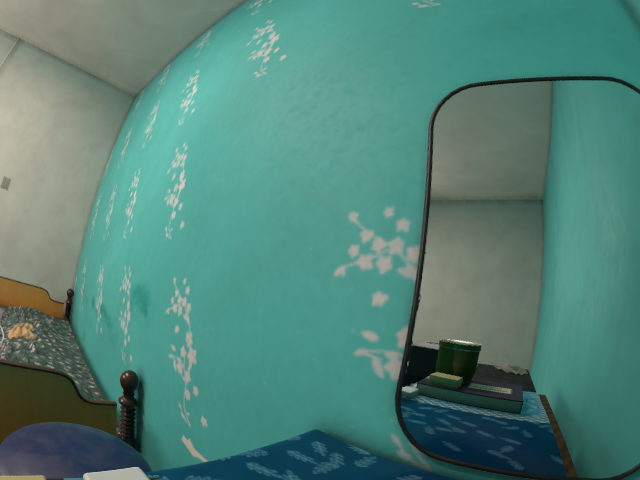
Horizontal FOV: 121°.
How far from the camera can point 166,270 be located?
2.978 ft

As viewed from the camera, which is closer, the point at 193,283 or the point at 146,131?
the point at 193,283

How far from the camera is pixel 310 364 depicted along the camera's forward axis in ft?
1.646

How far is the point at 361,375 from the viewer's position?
0.442 m

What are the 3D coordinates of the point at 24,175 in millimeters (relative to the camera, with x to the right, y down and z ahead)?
(-2501, -546, 1646)

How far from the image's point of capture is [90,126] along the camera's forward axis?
2106 mm

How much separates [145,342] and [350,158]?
91.2 cm

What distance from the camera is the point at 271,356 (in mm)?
557

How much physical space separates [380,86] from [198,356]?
2.535 feet

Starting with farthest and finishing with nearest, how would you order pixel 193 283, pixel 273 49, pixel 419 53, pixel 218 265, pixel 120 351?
pixel 120 351, pixel 273 49, pixel 193 283, pixel 218 265, pixel 419 53

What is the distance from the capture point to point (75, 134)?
1.998 metres

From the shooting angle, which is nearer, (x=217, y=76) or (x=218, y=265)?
(x=218, y=265)

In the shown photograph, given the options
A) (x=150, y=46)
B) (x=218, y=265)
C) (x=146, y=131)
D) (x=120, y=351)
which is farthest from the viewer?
(x=150, y=46)

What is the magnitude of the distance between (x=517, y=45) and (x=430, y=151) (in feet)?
0.989

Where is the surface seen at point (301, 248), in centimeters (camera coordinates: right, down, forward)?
(-3.6, 1.6, 58.3)

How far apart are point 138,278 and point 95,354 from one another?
30.49 inches

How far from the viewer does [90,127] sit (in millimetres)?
2108

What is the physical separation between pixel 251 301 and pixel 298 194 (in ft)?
0.816

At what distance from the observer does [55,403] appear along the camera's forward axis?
60.4 centimetres

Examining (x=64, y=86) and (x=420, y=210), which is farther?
(x=64, y=86)

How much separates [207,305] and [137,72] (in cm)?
248.6

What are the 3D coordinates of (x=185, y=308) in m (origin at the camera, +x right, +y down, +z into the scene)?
(-0.379, 0.193, 0.782)

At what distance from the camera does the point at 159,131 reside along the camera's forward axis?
140.9 centimetres
